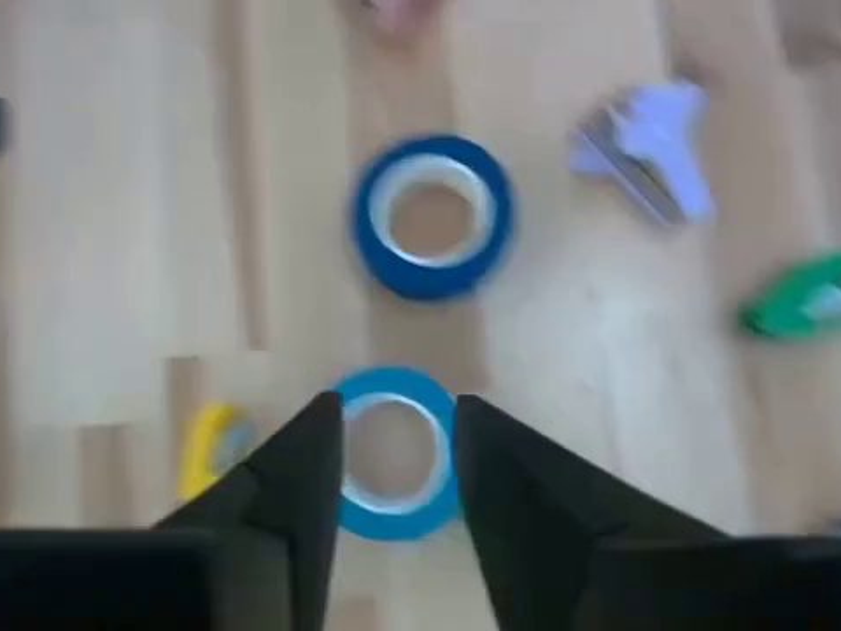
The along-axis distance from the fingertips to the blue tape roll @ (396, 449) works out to 10 centimetres.
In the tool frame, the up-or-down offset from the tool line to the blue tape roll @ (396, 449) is 7 centimetres down.
